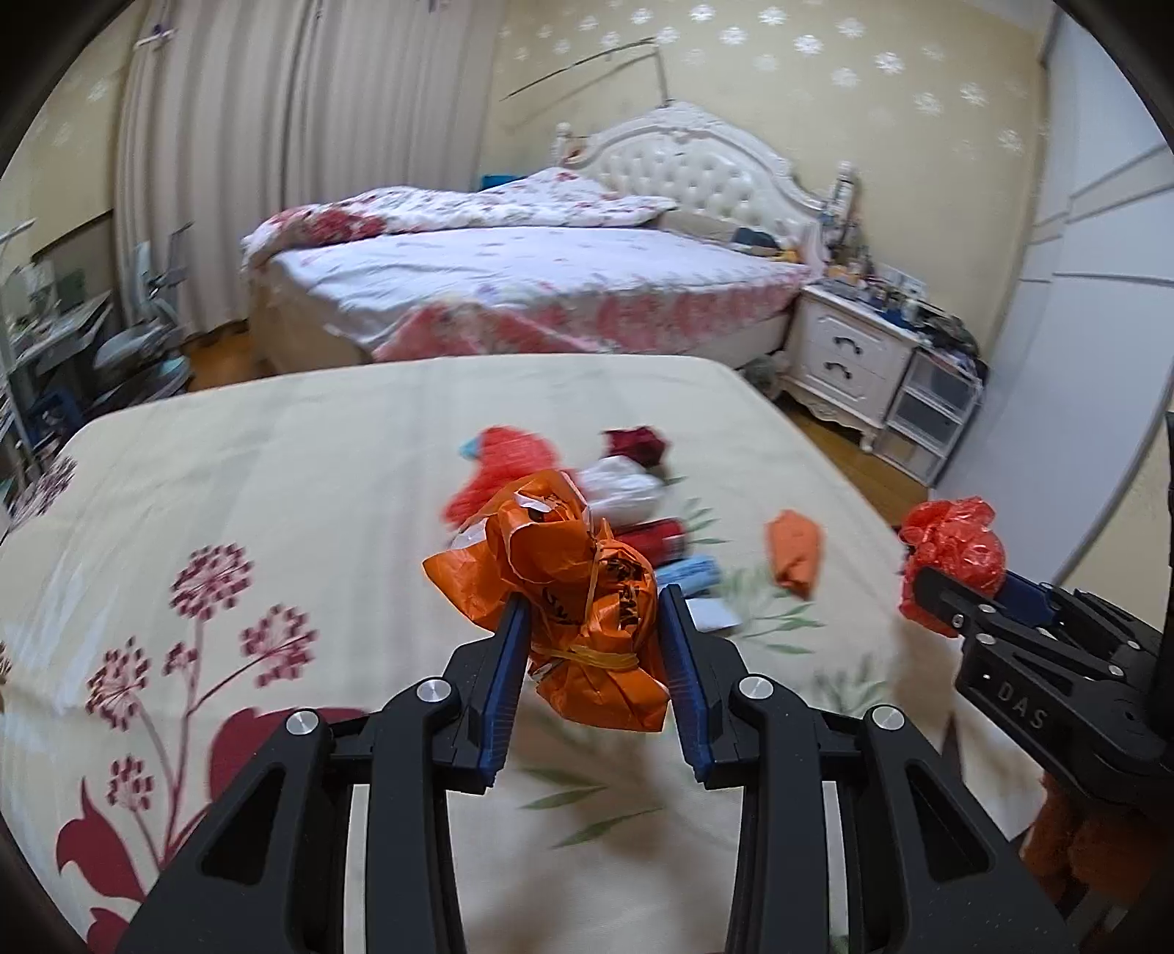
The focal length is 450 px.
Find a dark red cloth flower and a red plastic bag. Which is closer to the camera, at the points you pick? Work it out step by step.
Dark red cloth flower: pixel (642, 445), depth: about 27.4 cm
Red plastic bag: pixel (952, 534), depth: about 15.1 cm
Compare the depths: 15.1 < 27.4
Answer: red plastic bag
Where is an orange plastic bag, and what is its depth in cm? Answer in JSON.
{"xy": [588, 588], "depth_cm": 11.0}
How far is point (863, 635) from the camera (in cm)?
20.5
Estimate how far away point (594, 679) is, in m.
0.106
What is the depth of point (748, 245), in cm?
158.7
